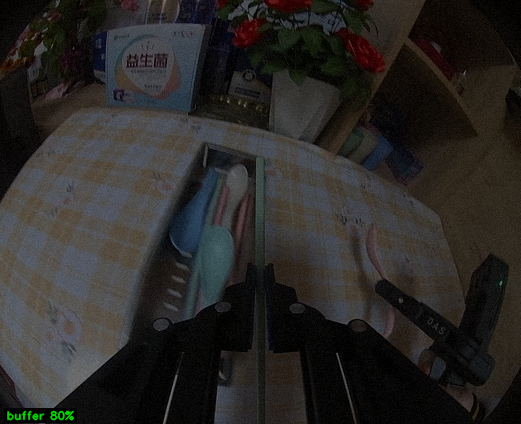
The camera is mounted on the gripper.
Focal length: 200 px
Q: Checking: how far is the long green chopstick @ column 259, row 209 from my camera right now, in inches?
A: 5.8 inches
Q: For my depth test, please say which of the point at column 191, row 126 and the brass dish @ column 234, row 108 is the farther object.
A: the brass dish @ column 234, row 108
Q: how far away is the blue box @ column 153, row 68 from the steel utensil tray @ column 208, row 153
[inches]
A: 12.5 inches
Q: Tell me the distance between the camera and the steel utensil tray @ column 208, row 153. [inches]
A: 11.3 inches
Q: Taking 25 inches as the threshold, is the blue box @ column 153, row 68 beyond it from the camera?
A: nope
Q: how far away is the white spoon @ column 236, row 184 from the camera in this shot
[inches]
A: 10.9 inches
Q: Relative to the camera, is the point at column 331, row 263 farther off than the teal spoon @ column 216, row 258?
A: yep
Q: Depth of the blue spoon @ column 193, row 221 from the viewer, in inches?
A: 8.9 inches
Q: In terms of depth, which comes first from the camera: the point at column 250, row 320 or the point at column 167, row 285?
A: the point at column 250, row 320
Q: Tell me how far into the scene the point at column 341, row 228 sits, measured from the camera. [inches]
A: 12.4 inches
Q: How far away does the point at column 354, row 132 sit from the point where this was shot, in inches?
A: 17.4 inches
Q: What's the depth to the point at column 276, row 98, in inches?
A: 14.8 inches
